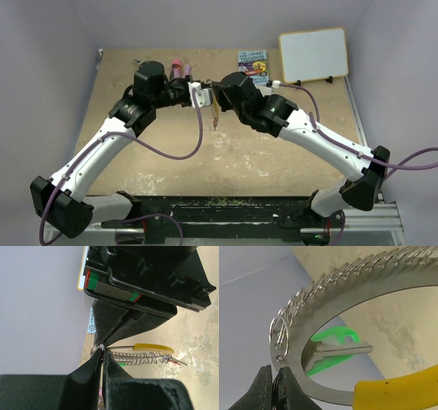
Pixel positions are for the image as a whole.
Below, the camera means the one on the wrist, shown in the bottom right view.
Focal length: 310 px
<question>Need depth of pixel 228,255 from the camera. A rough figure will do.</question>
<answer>~75 centimetres.</answer>
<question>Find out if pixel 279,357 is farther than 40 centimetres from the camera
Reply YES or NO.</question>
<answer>NO.</answer>
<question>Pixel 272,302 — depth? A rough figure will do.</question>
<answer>~83 centimetres.</answer>
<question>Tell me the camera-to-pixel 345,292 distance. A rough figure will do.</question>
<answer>~15 centimetres.</answer>
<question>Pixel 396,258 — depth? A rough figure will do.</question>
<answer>~15 centimetres.</answer>
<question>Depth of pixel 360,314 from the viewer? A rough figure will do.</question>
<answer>~71 centimetres.</answer>
